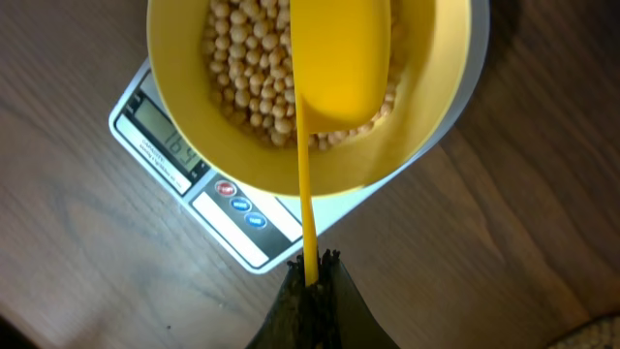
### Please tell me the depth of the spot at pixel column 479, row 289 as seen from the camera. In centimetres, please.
About 21.9 cm.

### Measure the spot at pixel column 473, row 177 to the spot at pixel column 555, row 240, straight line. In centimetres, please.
About 6.9 cm.

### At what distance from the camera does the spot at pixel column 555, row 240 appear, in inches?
About 7.9 in.

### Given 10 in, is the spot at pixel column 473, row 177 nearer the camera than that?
Yes.

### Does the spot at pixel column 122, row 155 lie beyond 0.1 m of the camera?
Yes.

